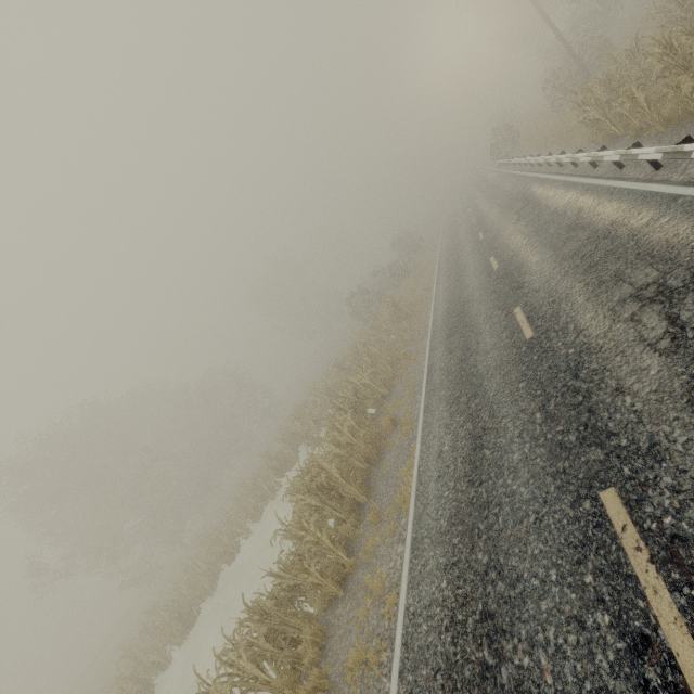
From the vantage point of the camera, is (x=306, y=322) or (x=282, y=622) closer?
(x=282, y=622)

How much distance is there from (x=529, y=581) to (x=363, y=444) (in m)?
7.10

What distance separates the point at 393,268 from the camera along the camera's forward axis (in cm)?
3284

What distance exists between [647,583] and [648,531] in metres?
0.47

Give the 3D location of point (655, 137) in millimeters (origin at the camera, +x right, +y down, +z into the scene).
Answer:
(8467, -5759, 9523)

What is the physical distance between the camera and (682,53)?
329 inches

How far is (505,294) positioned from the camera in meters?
10.1

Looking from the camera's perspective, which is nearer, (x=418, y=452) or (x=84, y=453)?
(x=418, y=452)

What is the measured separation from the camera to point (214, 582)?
18047mm

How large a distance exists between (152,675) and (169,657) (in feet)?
4.20

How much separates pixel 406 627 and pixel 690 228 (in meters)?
7.80

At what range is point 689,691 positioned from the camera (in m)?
2.48

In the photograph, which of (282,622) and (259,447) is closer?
(282,622)

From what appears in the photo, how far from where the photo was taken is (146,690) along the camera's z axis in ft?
47.8

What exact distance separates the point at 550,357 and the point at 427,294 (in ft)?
50.0

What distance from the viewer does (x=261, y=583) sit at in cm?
1433

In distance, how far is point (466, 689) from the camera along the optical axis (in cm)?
380

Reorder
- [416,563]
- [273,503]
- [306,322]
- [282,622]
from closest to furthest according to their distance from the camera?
[416,563], [282,622], [273,503], [306,322]

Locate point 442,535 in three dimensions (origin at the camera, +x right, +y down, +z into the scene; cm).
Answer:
(159, 312, 575)

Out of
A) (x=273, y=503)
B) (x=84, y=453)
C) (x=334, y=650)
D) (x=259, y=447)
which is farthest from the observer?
(x=259, y=447)
